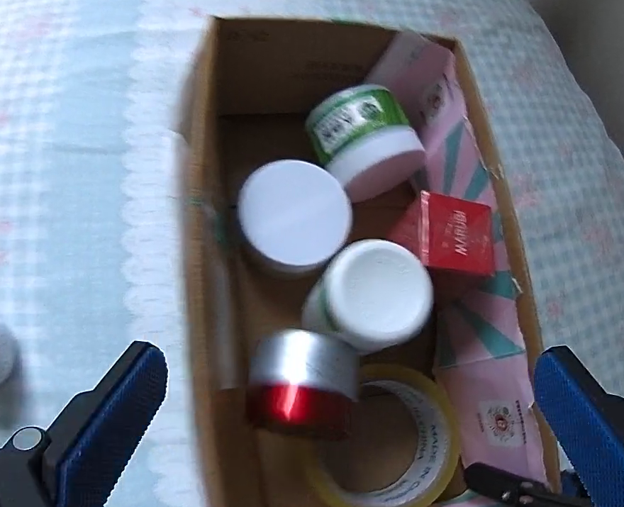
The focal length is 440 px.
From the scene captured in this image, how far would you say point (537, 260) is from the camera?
352 millimetres

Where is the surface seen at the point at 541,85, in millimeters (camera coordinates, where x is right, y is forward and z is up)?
(267, 437, 196)

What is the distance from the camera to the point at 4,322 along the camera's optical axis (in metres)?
0.257

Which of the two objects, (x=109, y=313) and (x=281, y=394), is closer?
(x=281, y=394)

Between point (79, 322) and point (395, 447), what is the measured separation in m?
0.231

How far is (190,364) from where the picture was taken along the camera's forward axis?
180mm

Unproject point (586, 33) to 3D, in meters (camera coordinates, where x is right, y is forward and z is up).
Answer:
(0.475, 0.585, 0.383)

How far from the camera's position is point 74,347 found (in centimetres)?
26.4

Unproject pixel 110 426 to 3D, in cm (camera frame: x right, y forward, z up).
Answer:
(-4.3, 8.1, -3.7)

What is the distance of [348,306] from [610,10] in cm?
71.4

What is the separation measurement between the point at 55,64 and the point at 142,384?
0.358 metres

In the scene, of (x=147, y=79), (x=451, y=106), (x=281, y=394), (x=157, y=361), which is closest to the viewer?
(x=157, y=361)

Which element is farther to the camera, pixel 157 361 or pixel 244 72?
pixel 244 72

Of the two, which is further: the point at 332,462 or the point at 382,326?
the point at 332,462

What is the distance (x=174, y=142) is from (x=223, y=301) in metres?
0.157

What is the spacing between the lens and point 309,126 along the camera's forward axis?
302 millimetres

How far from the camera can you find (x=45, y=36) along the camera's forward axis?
32.9cm

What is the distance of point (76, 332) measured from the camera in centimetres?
26.8

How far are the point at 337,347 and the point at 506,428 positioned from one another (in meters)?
0.123

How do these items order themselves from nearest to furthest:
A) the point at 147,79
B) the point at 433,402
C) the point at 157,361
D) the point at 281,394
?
the point at 157,361 < the point at 281,394 < the point at 433,402 < the point at 147,79

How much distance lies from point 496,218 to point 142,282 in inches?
9.22

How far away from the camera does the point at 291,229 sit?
26.9 cm

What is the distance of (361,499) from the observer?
0.241m
